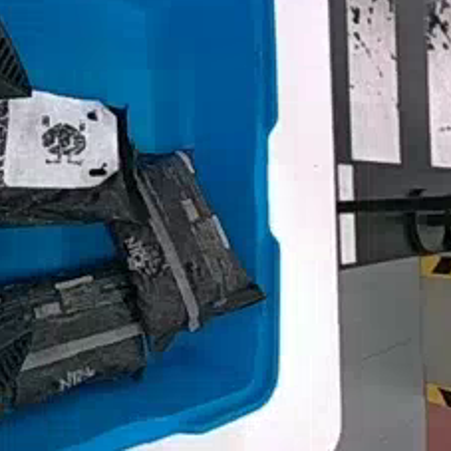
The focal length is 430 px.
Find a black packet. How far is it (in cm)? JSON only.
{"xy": [195, 285], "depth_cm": 28.2}
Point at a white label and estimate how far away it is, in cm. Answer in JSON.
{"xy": [62, 150], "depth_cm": 25.2}
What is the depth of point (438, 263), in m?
2.031
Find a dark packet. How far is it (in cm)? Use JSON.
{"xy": [28, 157], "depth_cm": 24.4}
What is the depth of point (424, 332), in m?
2.087
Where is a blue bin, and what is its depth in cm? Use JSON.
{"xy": [153, 42], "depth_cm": 33.6}
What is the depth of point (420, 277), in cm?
208.6
